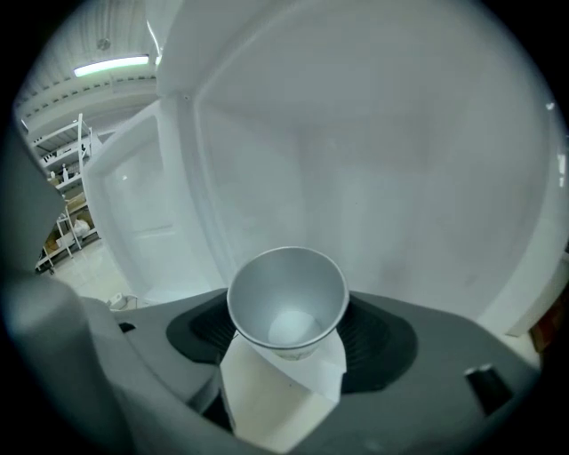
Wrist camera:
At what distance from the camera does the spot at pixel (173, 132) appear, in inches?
About 3.8 inches

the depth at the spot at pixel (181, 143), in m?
About 0.103 meters

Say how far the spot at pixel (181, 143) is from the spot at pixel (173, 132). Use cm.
About 1.5 centimeters

